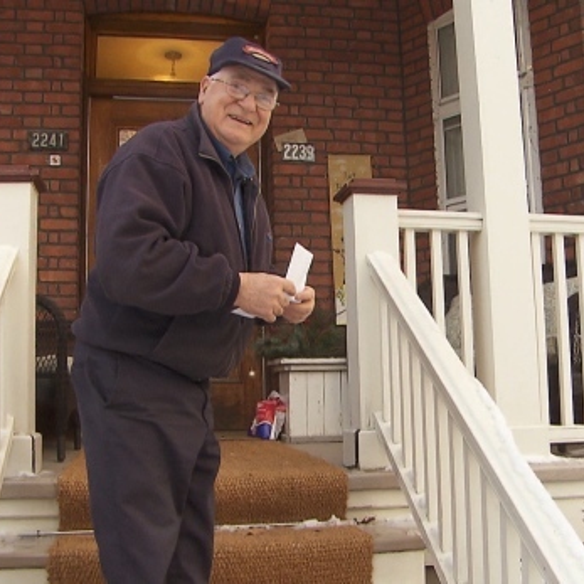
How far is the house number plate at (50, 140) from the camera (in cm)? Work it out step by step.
Edge pixels: (27, 139), (68, 140)
Real span: about 26.4 cm
Span in pixels = sqrt((68 - 27)^2 + (140 - 139)^2) = 41 px
Focal length: about 870 px
Distance from the camera = focal length * real span / span in pixels = 870 * 26.4 / 41 = 560.2 cm
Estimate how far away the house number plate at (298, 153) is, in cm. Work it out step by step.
Edge pixels: (282, 152), (315, 152)
Real span: about 22.5 cm
Span in pixels = 315 - 282 = 33 px
Distance from the camera = focal length * real span / span in pixels = 870 * 22.5 / 33 = 593.2 cm
